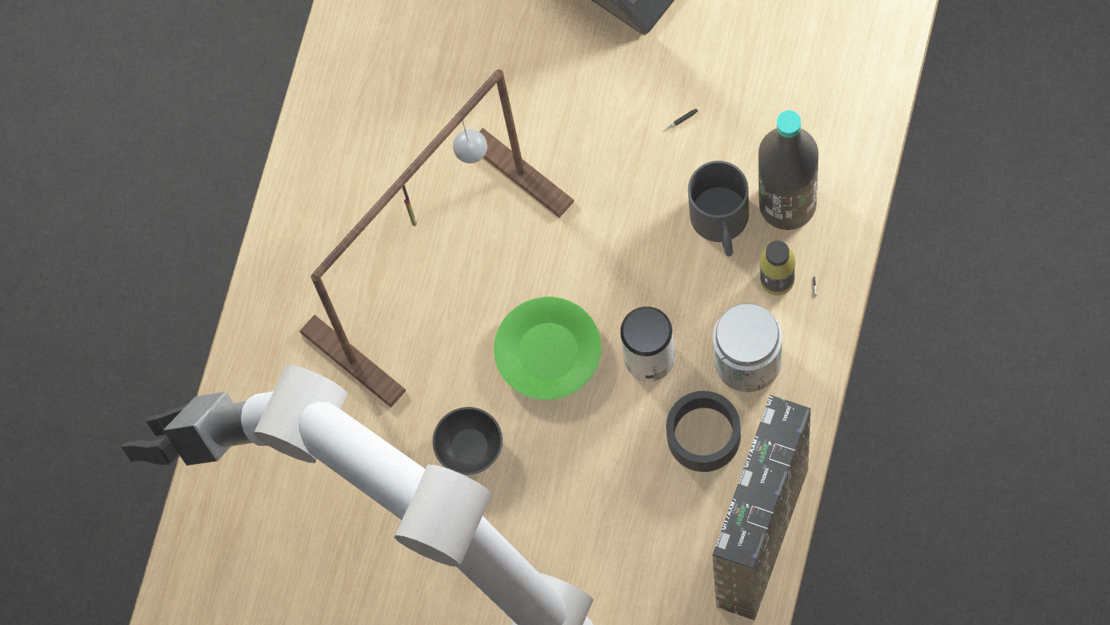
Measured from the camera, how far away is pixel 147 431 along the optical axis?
4826 mm

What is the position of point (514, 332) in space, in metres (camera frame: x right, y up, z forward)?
(-0.053, -0.026, 4.157)

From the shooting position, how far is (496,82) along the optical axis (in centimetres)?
388.5

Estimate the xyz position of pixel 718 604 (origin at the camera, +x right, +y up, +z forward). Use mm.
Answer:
(206, -368, 4021)

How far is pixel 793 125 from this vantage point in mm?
3909

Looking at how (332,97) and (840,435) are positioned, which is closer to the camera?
(332,97)

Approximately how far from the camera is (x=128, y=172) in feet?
16.252

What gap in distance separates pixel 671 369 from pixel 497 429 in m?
0.241

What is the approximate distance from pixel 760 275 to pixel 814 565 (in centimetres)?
71.2

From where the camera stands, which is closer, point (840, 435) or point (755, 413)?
point (755, 413)

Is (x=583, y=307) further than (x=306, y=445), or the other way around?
(x=583, y=307)

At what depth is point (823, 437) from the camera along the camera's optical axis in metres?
4.099

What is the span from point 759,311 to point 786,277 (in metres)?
0.093

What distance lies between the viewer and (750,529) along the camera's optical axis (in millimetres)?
3766

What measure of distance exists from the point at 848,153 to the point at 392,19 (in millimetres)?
643

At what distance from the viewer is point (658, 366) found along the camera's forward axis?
407.9 centimetres

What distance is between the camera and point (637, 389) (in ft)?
13.564
